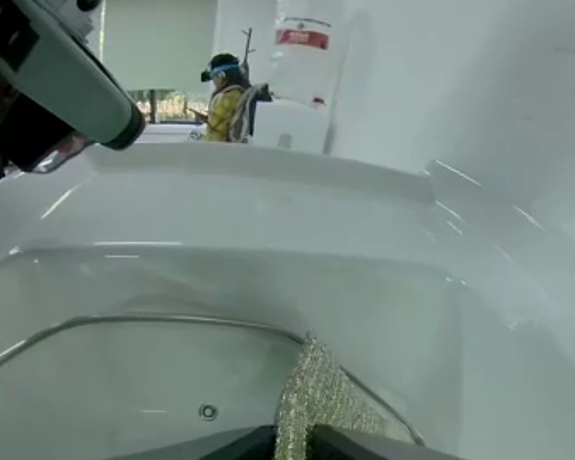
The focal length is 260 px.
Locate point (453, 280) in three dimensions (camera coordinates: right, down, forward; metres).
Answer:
(0.124, 0.032, 0.170)

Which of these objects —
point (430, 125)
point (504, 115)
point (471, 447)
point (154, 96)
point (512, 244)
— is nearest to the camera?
point (471, 447)

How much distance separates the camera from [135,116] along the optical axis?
125 millimetres

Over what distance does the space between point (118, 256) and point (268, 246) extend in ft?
0.293

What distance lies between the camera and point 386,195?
1.088ft

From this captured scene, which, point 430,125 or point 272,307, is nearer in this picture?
point 272,307

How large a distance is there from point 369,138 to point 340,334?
2.142 ft

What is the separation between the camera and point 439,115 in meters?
0.412

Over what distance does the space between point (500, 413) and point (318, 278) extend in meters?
0.153

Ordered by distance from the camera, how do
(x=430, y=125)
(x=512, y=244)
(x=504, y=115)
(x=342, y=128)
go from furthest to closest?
1. (x=342, y=128)
2. (x=430, y=125)
3. (x=504, y=115)
4. (x=512, y=244)

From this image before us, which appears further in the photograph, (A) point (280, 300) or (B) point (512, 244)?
(B) point (512, 244)

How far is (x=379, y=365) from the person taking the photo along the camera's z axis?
0.563 feet

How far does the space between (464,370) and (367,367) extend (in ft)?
0.238

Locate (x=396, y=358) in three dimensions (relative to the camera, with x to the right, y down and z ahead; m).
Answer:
(0.087, 0.097, 0.174)

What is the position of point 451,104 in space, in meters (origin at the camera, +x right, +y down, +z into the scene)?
(0.262, -0.220, 0.384)

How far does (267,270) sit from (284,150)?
0.200 metres

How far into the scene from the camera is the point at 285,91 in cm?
110.6

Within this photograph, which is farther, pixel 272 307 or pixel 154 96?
pixel 154 96

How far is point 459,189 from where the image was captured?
0.313 metres

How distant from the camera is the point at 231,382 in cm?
12.7

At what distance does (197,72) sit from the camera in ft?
11.571

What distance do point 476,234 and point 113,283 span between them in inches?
13.68

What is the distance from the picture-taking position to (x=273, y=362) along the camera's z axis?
144mm
